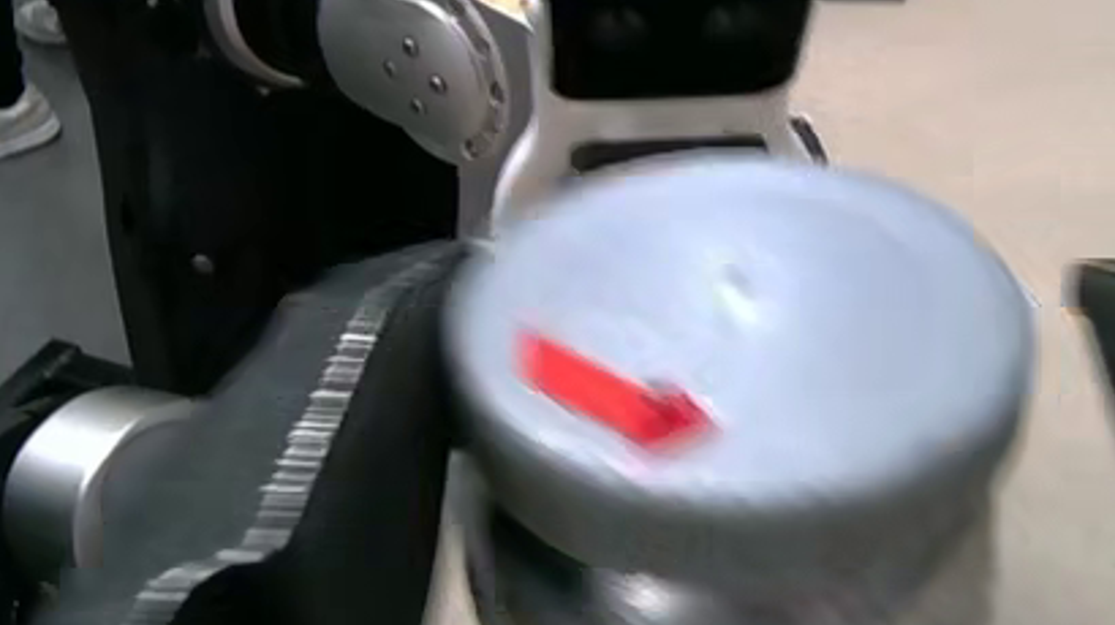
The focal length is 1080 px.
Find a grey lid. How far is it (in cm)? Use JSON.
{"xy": [830, 313], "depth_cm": 8.8}
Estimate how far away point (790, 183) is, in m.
0.105
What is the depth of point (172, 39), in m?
0.321
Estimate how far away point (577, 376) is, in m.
0.082
